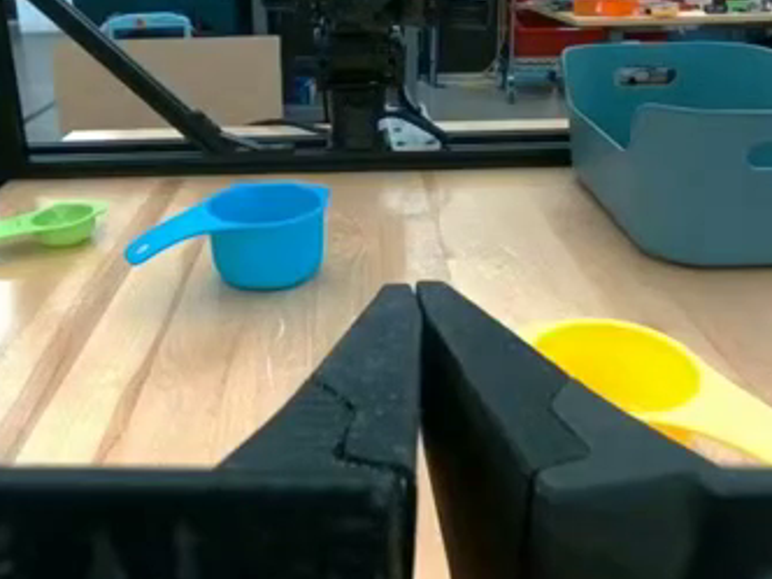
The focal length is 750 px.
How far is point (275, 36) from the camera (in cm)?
263.4
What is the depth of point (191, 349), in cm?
45.0
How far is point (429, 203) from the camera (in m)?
0.666
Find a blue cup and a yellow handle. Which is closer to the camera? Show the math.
Blue cup: at (256, 247), depth ≈ 49.8 cm
Yellow handle: at (722, 415), depth ≈ 30.5 cm
Depths: 30.5 < 49.8
Closer to the camera: yellow handle
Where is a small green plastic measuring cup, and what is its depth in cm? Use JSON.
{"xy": [61, 224], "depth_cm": 59.2}
